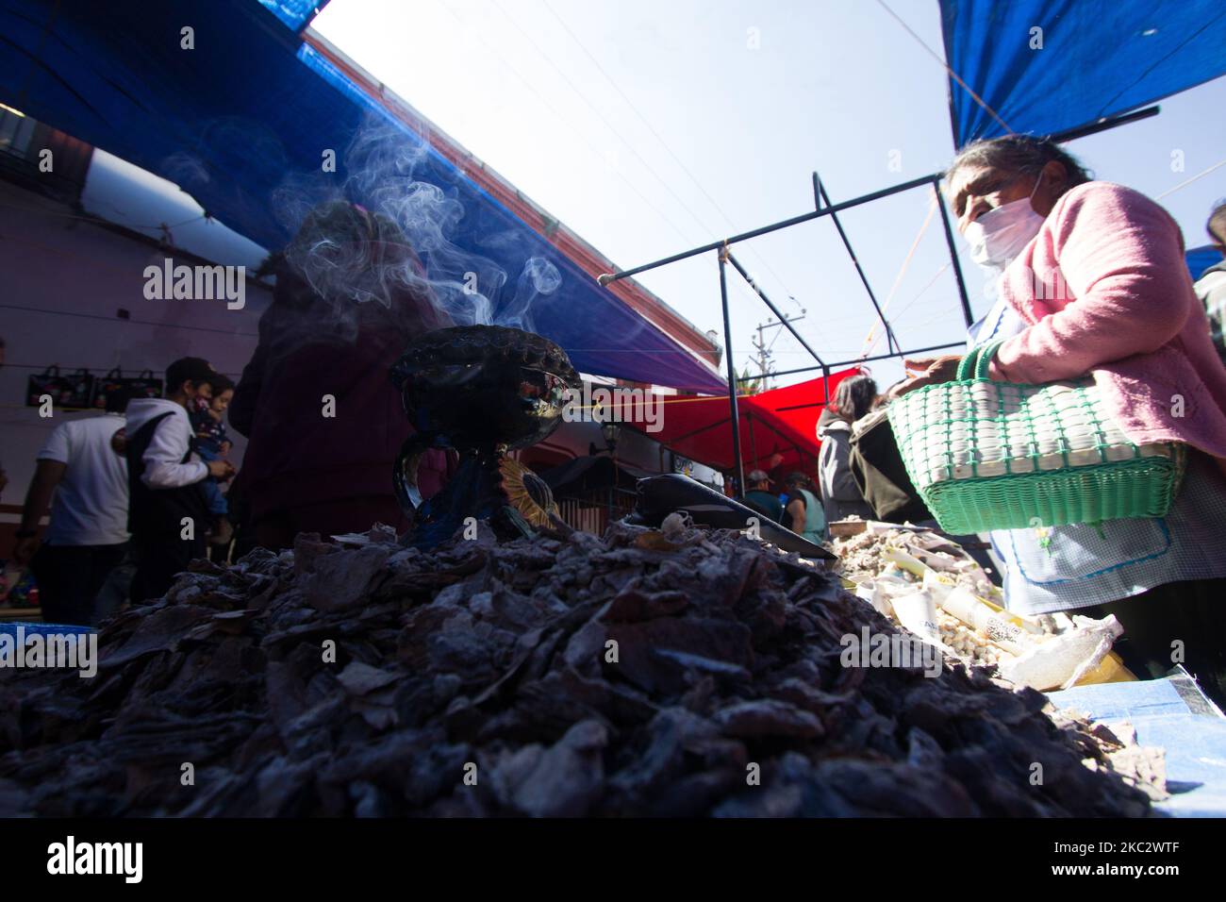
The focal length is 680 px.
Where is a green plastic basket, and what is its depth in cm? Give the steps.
Position in the image: (1026, 454)
Opposite edges: (891, 425), (1178, 481)
Size in the image = √((1178 - 891)² + (481 - 425)²) = 292 px
True size ≈ 38.5 cm
Distance = focal length · true size / size in the image = 680 · 38.5 / 292 = 89.7 cm
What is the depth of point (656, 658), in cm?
56.7
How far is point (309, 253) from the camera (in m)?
1.204
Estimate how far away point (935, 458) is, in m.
0.931
